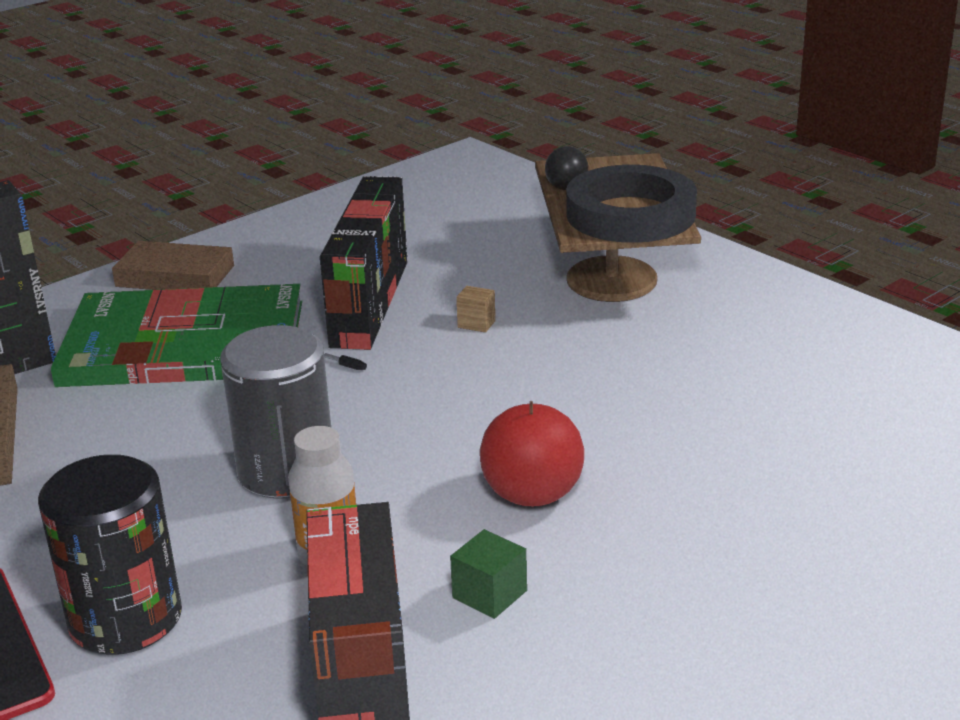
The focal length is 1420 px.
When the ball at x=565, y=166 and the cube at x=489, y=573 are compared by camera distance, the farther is the ball.
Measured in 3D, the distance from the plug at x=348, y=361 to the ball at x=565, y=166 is 0.27m.
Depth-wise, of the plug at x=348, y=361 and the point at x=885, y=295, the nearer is the plug at x=348, y=361.
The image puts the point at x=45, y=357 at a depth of 1.23m.
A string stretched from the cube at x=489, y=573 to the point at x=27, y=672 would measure 0.30m.
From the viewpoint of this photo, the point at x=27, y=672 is 0.89m away.
